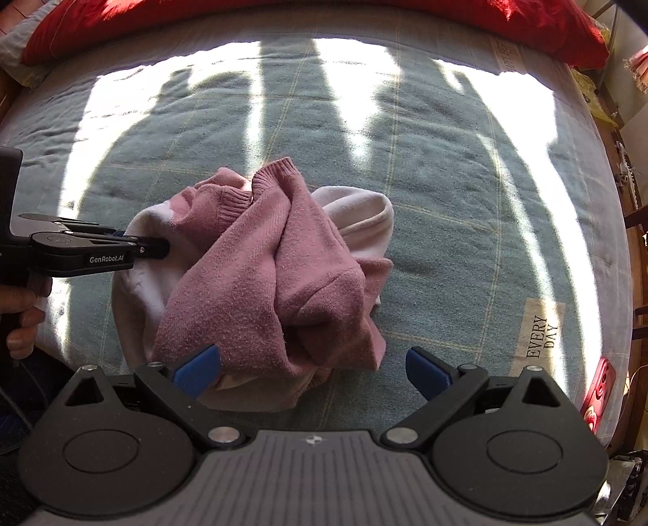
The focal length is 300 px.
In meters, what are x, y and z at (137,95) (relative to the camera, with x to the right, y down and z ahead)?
(-0.349, -0.363, 0.444)

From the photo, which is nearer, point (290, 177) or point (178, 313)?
point (178, 313)

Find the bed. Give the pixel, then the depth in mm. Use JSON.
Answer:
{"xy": [445, 170], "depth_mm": 349}

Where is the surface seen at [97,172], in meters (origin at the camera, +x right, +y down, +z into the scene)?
(-0.375, -0.184, 0.403)

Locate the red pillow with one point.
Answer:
[182,15]

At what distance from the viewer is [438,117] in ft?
1.216

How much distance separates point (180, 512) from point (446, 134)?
0.458m

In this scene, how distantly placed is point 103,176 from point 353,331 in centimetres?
47.2

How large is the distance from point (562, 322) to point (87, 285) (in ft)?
2.212

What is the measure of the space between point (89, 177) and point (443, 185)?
1.850ft

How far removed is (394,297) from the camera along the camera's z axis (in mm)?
324

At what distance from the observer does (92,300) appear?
0.351 m

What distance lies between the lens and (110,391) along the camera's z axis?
65 mm

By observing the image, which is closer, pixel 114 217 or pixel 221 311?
pixel 221 311

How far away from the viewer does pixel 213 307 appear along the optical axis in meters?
0.215

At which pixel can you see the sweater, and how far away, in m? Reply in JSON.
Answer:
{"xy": [259, 275], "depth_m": 0.227}

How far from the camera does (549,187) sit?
0.337m

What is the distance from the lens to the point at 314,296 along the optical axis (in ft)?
0.712

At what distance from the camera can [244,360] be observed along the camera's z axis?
21.2cm

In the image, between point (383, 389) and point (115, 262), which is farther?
point (383, 389)
